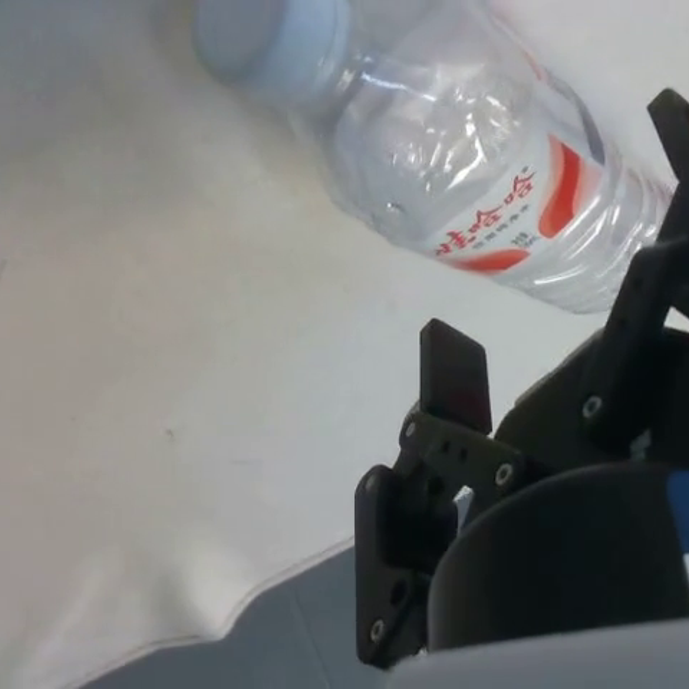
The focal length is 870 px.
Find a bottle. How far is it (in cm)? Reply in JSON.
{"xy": [460, 172], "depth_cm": 22.6}
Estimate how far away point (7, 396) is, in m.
0.319
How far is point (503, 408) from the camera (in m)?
0.588
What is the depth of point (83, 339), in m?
0.310
